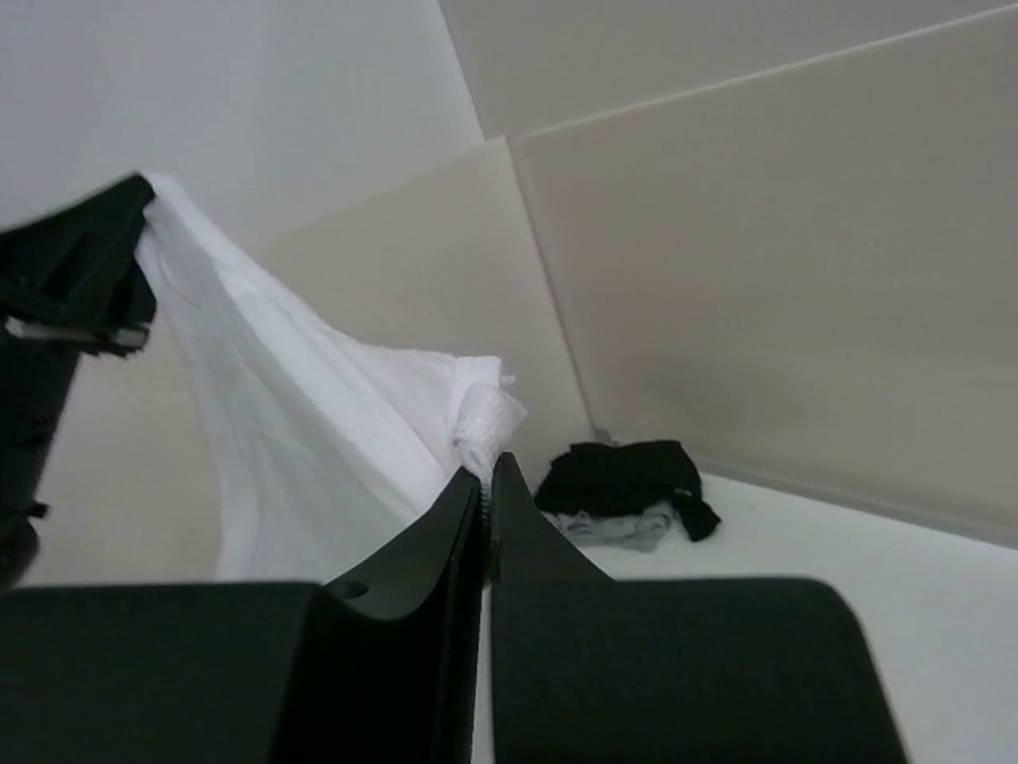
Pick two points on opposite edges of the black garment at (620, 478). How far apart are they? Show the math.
True size: about 24.4 cm
Opposite edges: (552, 465), (701, 494)
Apparent size = sqrt((701 - 552)^2 + (494 - 465)^2) = 152 px
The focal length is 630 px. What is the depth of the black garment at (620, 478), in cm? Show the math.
Depth = focal length * true size / apparent size = 630 * 24.4 / 152 = 101.1 cm
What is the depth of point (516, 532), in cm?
9.6
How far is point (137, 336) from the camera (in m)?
0.346
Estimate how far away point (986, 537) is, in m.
0.708
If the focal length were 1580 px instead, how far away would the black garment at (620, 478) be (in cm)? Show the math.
Depth = focal length * true size / apparent size = 1580 * 24.4 / 152 = 253.6 cm
